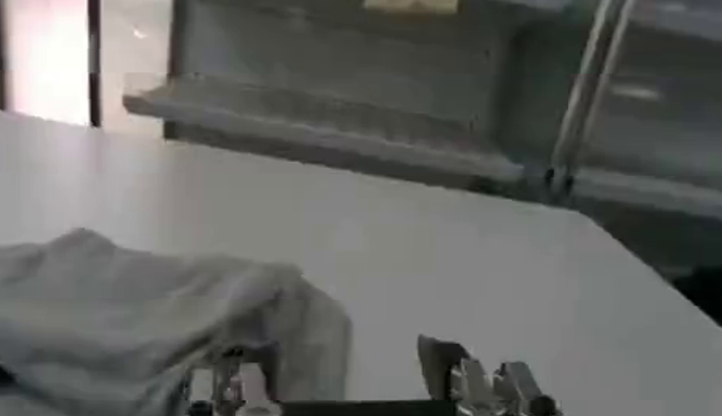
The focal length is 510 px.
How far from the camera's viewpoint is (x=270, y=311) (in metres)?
0.279

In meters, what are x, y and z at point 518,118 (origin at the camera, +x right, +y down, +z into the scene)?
(0.383, -0.216, 1.284)

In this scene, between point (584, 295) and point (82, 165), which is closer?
point (584, 295)

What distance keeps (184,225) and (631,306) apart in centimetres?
34.8

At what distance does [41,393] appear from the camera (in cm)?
20.3

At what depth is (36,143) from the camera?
497 mm

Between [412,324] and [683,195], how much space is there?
1.156 meters

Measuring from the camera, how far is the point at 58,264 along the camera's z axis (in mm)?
287

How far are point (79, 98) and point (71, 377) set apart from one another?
177.6 cm

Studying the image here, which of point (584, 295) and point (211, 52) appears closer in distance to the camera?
point (584, 295)

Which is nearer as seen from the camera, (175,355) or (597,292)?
(175,355)

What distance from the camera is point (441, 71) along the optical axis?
4.811ft

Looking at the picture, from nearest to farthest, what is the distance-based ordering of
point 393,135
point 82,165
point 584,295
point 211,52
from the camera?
1. point 584,295
2. point 82,165
3. point 393,135
4. point 211,52

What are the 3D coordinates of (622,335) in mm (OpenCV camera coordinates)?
(179, 87, 351)

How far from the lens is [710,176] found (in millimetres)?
1591

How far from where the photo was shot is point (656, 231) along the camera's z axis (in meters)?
1.622

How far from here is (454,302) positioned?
351mm

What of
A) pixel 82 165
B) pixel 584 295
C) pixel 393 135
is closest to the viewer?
pixel 584 295

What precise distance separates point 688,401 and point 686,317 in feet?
0.414

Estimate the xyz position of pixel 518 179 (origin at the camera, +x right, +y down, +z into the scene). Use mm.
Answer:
(357, -62, 1187)

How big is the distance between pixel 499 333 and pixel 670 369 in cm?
11.0

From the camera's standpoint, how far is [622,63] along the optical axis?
4.835ft

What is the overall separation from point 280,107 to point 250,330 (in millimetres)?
1059
